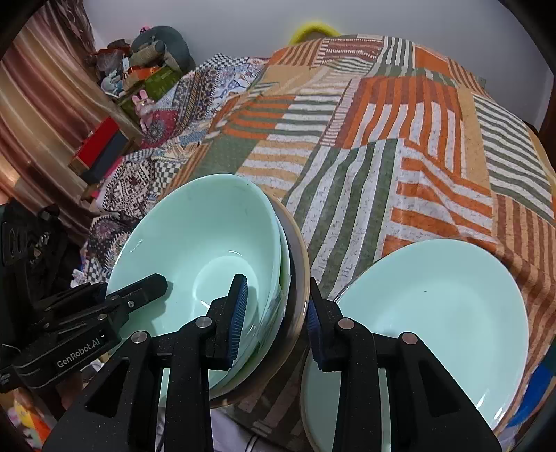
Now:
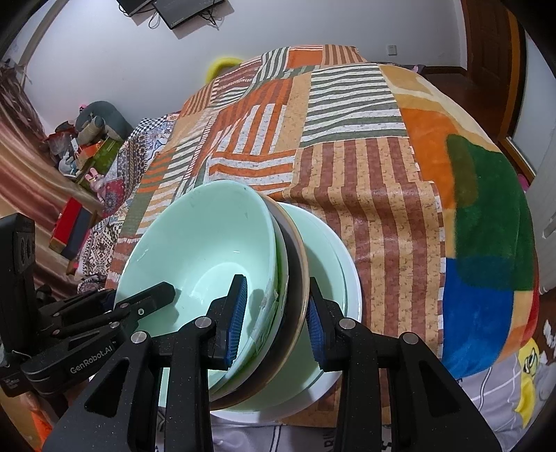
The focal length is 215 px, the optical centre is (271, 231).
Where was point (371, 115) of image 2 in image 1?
[538, 189]
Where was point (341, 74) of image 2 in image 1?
[499, 115]
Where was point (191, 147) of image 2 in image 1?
[327, 105]
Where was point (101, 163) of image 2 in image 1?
[151, 89]
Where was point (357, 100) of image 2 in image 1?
[523, 161]
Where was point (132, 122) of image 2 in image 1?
[196, 56]
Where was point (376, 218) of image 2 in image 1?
[539, 304]
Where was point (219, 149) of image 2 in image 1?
[413, 138]
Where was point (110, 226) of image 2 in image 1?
[152, 160]
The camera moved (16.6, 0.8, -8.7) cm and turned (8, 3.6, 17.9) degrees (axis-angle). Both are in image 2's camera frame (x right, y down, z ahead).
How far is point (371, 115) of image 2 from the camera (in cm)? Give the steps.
Same point in image 1: (538, 189)
Lens distortion: too large to triangulate
Depth by eye ≈ 20.9 cm
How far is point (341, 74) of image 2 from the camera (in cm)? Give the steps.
Same point in image 1: (499, 115)
Lens distortion: too large to triangulate
Depth by eye ≈ 28.7 cm
